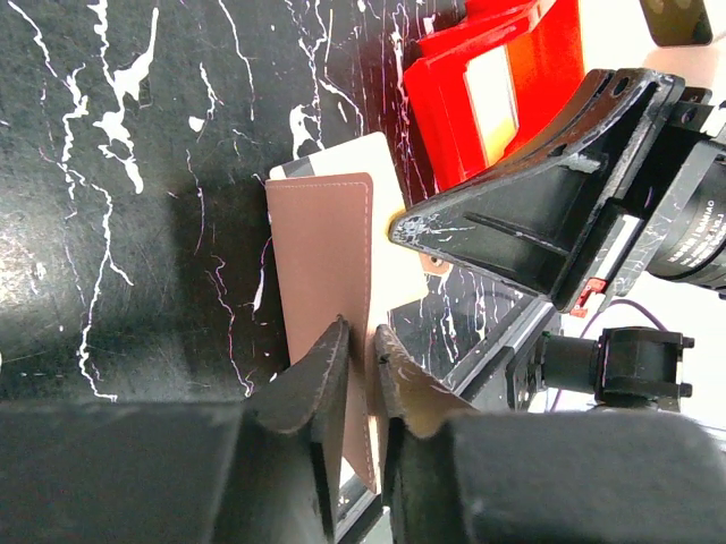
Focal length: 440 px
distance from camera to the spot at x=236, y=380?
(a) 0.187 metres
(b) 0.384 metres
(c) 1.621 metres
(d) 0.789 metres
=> a
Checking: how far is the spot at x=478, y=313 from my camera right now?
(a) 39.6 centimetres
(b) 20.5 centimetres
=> a
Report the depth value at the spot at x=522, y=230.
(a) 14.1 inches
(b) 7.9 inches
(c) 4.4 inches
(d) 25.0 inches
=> b
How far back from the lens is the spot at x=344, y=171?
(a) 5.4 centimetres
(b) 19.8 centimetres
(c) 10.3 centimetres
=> b
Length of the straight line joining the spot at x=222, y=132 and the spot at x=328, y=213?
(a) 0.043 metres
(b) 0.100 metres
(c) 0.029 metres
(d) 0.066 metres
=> d
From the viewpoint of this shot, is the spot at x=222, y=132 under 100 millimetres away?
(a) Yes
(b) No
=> b
